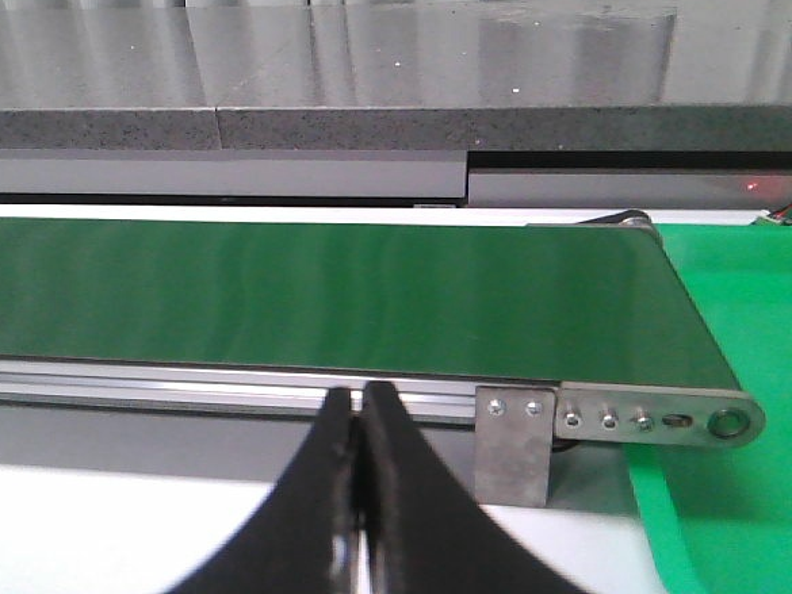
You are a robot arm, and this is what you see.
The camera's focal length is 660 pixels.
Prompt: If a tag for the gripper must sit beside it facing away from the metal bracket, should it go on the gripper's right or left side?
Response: Left

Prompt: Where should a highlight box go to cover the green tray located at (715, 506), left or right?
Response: Right

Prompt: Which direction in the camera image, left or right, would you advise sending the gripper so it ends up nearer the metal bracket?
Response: Right

